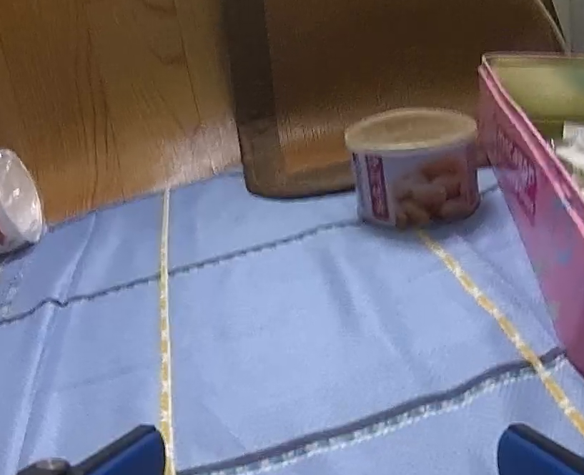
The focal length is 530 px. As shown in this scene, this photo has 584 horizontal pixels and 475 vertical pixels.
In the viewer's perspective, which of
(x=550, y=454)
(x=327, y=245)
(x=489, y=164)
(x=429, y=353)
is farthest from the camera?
(x=489, y=164)

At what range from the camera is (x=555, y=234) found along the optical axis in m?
0.21

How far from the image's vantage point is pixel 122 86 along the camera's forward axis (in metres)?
0.50

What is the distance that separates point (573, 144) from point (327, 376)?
25.7 cm

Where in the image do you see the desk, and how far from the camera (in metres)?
(312,330), 0.247 metres

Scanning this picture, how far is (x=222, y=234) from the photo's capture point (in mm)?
363

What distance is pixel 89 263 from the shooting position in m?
0.36

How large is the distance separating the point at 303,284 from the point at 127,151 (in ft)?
1.03

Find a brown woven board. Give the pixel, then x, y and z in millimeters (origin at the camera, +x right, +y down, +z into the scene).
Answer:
[384,43], at (88, -194, 501)

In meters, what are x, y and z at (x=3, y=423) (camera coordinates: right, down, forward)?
(-0.145, 0.086, 0.224)

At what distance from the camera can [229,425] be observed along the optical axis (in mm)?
201

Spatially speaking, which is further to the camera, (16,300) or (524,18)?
(524,18)

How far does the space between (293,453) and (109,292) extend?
186mm

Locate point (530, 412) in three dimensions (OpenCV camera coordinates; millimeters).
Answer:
(90, 65, 180)

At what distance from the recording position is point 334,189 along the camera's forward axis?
390mm

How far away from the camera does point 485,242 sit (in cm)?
28.7

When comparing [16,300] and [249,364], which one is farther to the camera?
[16,300]

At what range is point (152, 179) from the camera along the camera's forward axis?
0.51m

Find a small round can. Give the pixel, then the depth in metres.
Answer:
(414, 168), 0.302 metres

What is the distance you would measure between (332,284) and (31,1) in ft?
1.35
